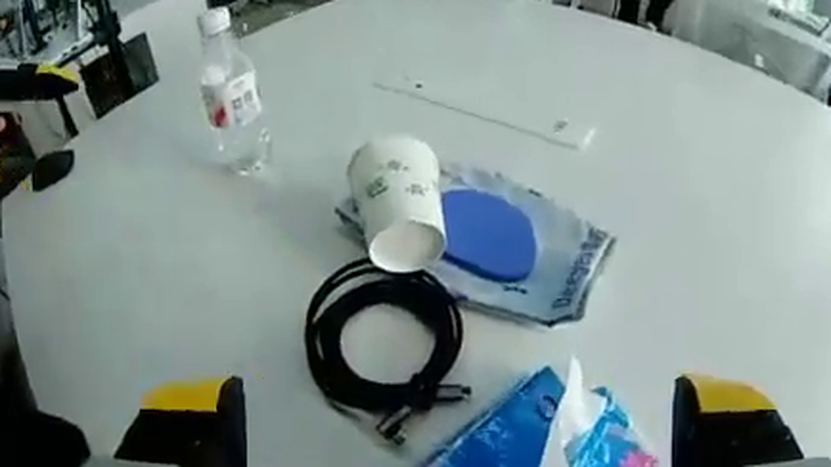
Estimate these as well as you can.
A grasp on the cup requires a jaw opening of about 2 inches.
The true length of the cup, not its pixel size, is 4 inches.
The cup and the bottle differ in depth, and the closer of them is the cup.
